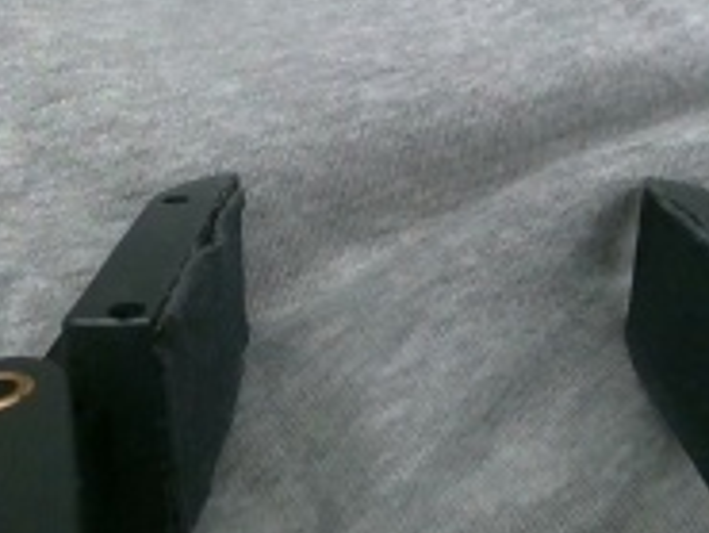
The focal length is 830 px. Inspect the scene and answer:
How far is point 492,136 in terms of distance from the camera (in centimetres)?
10.2

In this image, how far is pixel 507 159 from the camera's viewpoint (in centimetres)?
10.2

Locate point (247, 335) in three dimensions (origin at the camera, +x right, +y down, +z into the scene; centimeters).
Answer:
(-1.2, 0.8, 9.6)

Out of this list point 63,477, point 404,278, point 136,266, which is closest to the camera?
point 63,477

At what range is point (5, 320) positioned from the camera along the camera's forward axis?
0.094 meters

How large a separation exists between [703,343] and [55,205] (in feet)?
0.243

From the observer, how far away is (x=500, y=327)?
0.095 m

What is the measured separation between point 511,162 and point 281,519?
49mm

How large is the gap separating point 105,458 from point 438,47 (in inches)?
2.62

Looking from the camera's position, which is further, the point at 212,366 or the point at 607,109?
the point at 607,109

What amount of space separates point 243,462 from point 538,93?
5.6 centimetres

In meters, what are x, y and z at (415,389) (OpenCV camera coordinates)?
(0.007, 0.013, 0.092)

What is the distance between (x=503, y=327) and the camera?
9.5 centimetres

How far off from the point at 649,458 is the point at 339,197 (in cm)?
4.5

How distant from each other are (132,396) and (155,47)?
6.0 centimetres

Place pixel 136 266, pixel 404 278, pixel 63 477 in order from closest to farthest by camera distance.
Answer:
1. pixel 63 477
2. pixel 136 266
3. pixel 404 278

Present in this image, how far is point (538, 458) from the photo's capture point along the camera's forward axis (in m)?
0.089

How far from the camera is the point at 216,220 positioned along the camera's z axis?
0.086 meters

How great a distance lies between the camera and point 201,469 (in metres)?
0.077

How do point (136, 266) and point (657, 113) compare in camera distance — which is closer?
point (136, 266)

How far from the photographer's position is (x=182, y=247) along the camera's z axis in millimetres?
79

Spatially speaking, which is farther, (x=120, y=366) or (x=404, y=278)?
(x=404, y=278)

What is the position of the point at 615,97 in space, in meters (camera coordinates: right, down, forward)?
(0.033, -0.021, 0.104)
